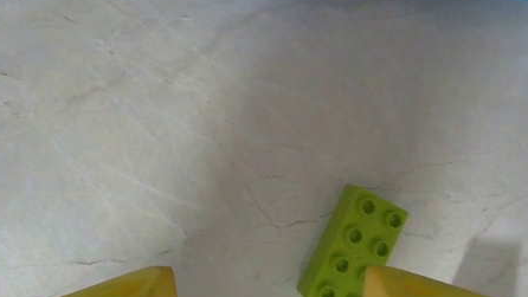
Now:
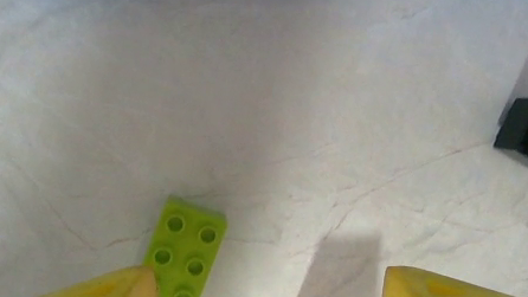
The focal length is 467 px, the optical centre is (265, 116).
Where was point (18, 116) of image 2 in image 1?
[225, 97]
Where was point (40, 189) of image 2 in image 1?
[237, 166]
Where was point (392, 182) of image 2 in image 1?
out of view
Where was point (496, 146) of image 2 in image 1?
out of view
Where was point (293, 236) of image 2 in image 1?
[447, 234]
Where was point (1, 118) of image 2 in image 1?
[211, 97]
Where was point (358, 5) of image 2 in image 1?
[513, 35]
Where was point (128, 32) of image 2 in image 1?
[325, 35]
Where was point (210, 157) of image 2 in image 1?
[384, 154]
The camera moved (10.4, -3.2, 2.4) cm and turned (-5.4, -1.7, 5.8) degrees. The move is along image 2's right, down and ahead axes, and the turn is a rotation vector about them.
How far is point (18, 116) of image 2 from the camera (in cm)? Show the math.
In image 1: (225, 97)
Lens distortion: small
Without the rotation = (225, 97) rotated by (5.4, 1.7, -5.8) degrees = (235, 56)
Parallax in x = 235 - 18 = 217 px
Pixels from centre = 235 - 265 = -30 px
Depth = (focal length * move right - pixels from centre * move ahead) / parallax = (467 * 10.4 - (-30) * 2.4) / 217 = (4856.8 - (-72)) / 217 = 4928.8 / 217 = 22.7 cm
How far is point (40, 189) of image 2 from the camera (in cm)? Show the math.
In image 1: (237, 166)
Lens distortion: small
Without the rotation = (237, 166) rotated by (5.4, 1.7, -5.8) degrees = (254, 124)
Parallax in x = 254 - 40 = 214 px
Pixels from centre = 254 - 265 = -11 px
Depth = (focal length * move right - pixels from centre * move ahead) / parallax = (467 * 10.4 - (-11) * 2.4) / 214 = (4856.8 - (-26.4)) / 214 = 4883.2 / 214 = 22.8 cm
